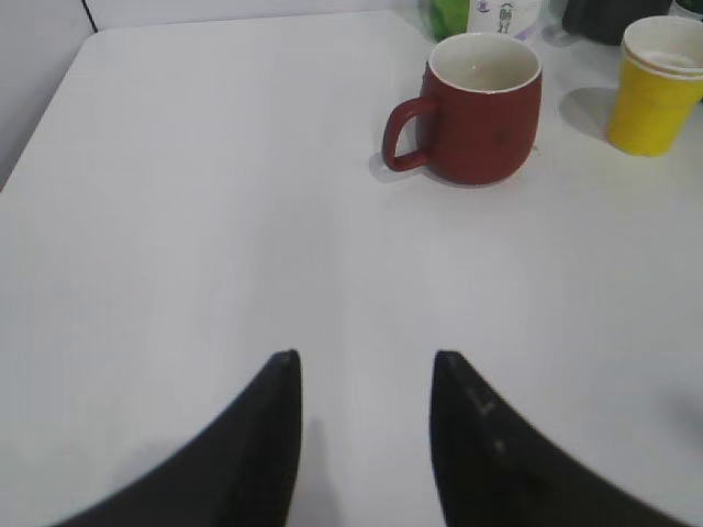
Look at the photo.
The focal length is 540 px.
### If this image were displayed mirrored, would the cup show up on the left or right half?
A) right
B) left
B

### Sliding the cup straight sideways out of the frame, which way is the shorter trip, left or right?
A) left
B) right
B

